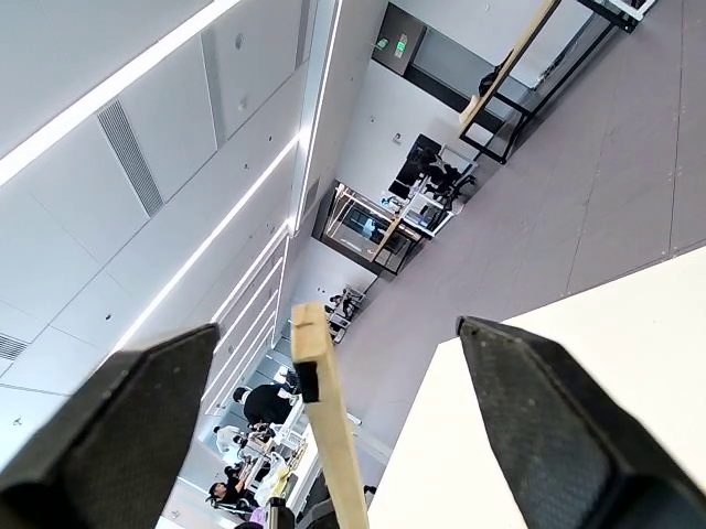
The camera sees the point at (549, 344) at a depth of 72 millimetres.
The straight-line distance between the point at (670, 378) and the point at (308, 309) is 359 millimetres.
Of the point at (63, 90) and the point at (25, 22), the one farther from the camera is the point at (63, 90).
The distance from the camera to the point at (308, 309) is 119 millimetres.
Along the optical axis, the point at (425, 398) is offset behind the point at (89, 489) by 723 millimetres.
